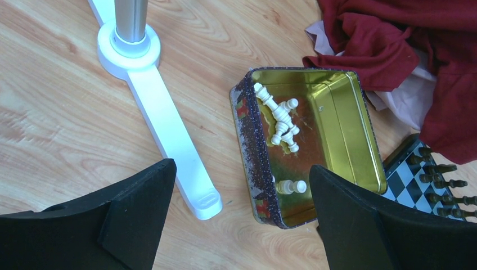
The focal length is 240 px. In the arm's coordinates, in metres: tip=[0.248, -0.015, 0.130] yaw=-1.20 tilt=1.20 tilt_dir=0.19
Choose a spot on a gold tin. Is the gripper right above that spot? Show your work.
Gold tin: at (335, 139)
Where the gripper would land: (198, 182)
Gap right in the picture ≈ 0.202 m
Gap up in the picture ≈ 0.076 m
Picture right, in the arm's axes = (cos(yaw), sin(yaw)) = (cos(-1.20), sin(-1.20)) = (0.362, -0.932)
Picture up, in the arm's axes = (-sin(yaw), cos(yaw)) = (0.932, 0.362)
Move = gap right × picture right + gap up × picture up = 0.202 × (0.362, -0.932) + 0.076 × (0.932, 0.362) = (0.144, -0.161) m
Target = tip + move = (0.248, -0.015) + (0.144, -0.161) = (0.392, -0.176) m
Length of the move = √(0.144² + (-0.161)²) = 0.216 m
Lined up (within 0.02 m)? 0.216 ≥ 0.02, so no
